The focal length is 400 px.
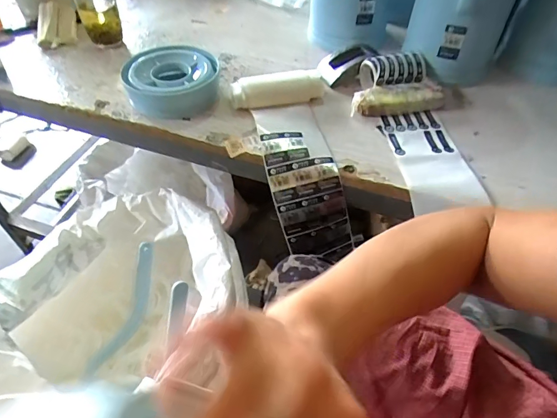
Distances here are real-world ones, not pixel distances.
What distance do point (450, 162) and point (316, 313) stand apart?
0.429 meters

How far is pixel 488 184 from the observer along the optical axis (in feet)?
1.827

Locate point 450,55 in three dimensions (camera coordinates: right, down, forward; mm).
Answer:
(285, -254, 667)

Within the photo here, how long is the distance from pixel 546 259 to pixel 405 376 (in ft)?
0.693

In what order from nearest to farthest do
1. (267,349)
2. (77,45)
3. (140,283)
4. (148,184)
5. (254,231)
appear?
(267,349) → (140,283) → (77,45) → (148,184) → (254,231)

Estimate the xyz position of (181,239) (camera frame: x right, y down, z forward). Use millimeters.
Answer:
(-154, 49, 635)

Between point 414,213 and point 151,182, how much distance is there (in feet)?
2.677

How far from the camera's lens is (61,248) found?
0.584 metres

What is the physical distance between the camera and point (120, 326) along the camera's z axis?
2.084ft

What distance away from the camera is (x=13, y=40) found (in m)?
0.812

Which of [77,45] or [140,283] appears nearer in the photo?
[140,283]

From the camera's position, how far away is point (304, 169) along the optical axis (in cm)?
57.1

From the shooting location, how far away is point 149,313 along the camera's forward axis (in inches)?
25.45

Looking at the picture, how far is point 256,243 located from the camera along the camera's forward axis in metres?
1.255

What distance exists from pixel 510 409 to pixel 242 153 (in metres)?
0.447

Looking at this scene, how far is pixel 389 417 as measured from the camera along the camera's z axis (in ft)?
1.474

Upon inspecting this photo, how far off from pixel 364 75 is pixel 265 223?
0.668 meters

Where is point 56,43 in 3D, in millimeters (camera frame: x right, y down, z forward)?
(-427, -319, 771)

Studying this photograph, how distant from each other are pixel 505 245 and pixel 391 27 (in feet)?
2.194

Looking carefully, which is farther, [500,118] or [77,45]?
[77,45]

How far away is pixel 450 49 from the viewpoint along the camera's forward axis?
0.656 m

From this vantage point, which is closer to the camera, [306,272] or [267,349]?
[267,349]

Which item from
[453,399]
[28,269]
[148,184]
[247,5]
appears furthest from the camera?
[148,184]
